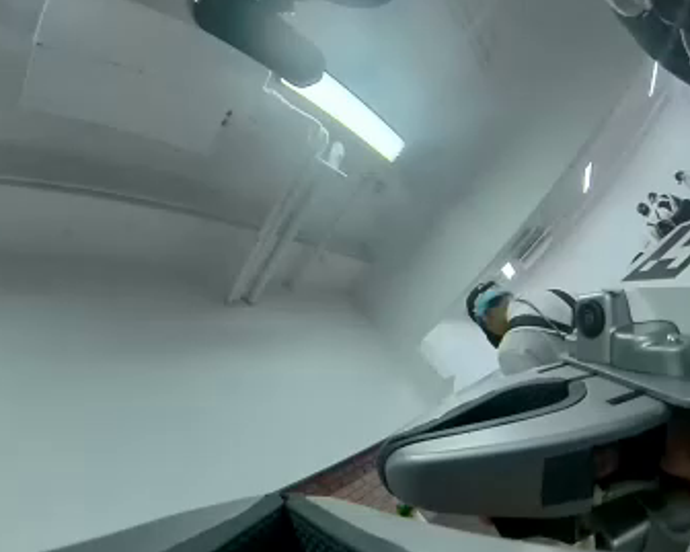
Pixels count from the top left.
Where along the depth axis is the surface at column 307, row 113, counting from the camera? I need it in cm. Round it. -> 172 centimetres
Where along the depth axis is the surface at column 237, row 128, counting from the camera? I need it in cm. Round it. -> 197 centimetres
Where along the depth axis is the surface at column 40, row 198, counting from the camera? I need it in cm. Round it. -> 122 centimetres
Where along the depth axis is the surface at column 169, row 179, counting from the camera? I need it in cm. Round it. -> 189 centimetres
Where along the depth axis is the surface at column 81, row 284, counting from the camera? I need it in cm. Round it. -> 142 centimetres
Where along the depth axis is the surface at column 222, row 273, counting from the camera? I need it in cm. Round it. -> 245 centimetres
